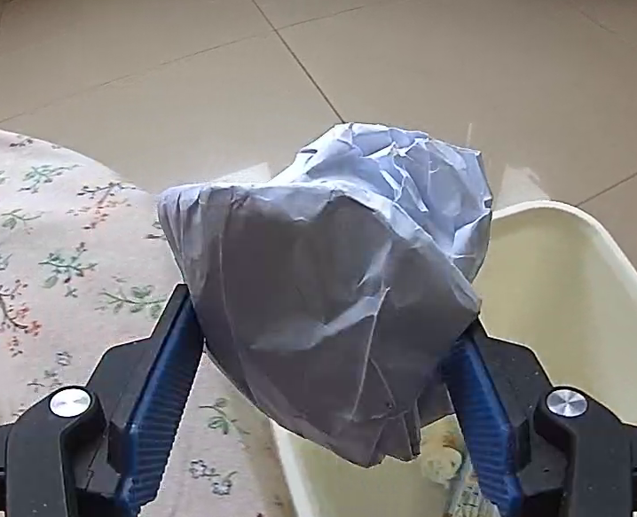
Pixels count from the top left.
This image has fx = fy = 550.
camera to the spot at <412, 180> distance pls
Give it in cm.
10.6 cm
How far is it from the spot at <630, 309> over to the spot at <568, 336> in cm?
7.5 cm
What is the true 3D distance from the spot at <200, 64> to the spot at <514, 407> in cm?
92.6 cm
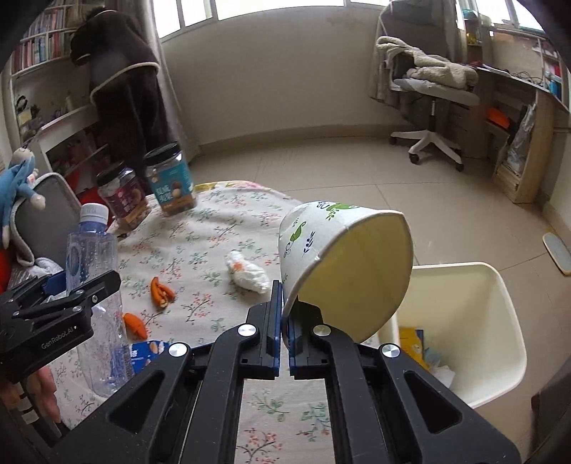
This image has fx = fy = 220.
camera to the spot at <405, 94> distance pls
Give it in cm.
111.3 cm
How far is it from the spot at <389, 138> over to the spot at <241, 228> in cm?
147.9 cm
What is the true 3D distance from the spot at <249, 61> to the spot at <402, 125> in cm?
122.0 cm
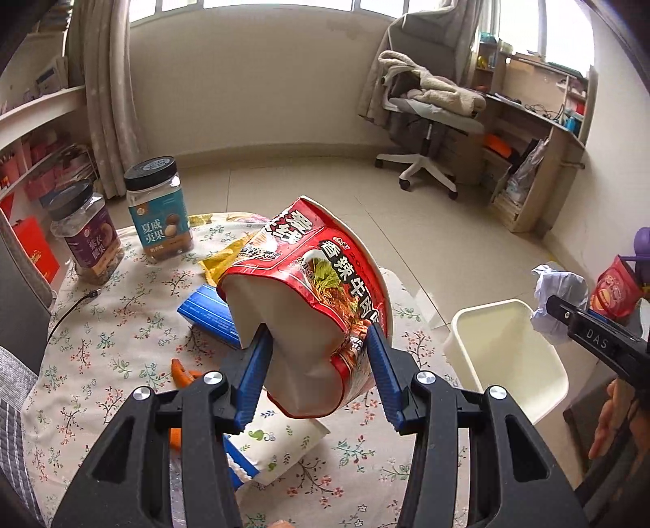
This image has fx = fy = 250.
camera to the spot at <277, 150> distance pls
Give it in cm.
143.8 cm
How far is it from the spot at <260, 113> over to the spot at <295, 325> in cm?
153.2 cm
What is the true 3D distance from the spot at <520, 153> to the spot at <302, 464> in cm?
181.2 cm
